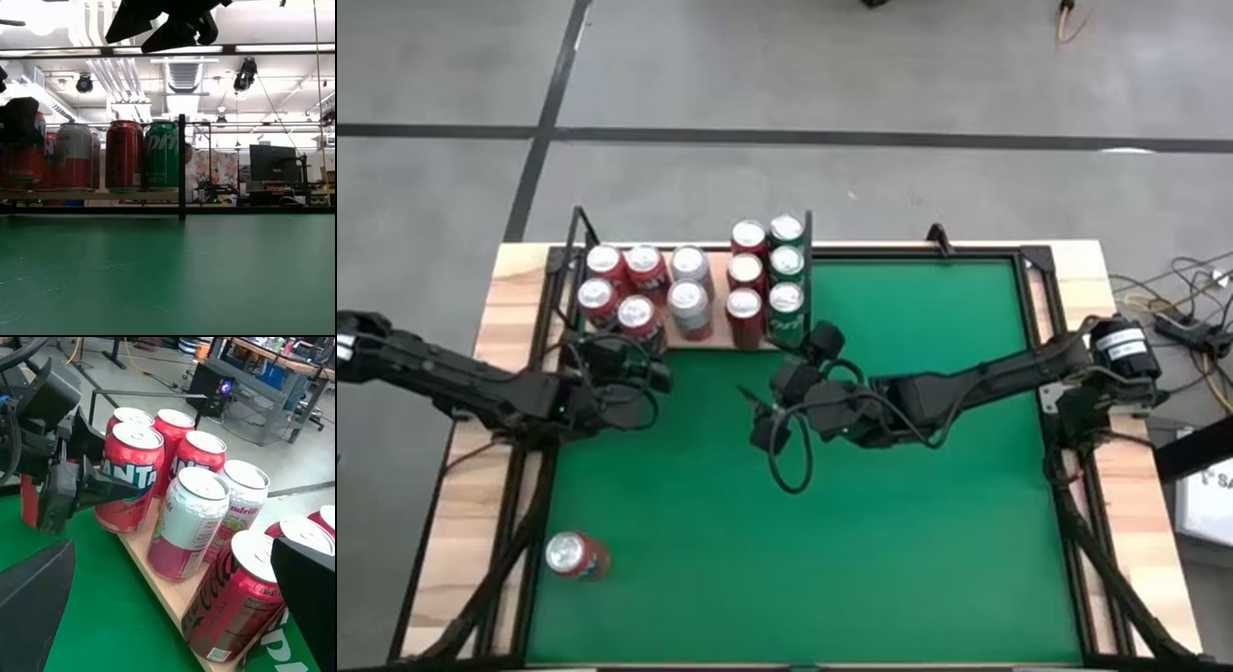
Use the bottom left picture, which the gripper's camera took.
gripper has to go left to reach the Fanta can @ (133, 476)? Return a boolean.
True
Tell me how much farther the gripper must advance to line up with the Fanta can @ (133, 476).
Looks like 20.6 cm.
